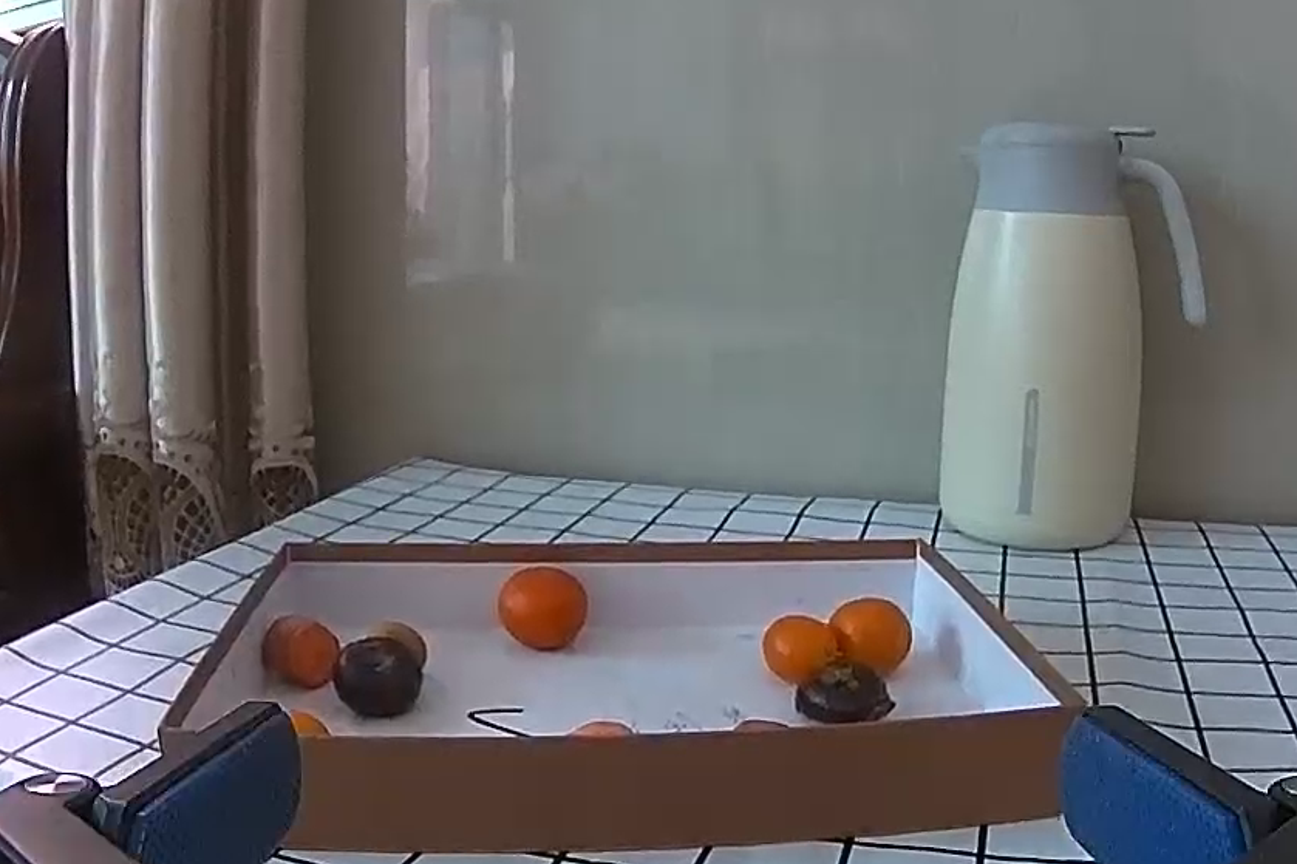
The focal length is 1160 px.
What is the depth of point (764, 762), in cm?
39.0
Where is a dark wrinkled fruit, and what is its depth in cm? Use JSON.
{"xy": [844, 691], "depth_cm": 47.8}
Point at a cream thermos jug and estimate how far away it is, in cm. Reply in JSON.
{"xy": [1042, 363], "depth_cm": 70.7}
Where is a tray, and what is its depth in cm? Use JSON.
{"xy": [484, 768], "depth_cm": 37.9}
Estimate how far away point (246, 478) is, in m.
0.921
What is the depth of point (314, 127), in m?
0.952
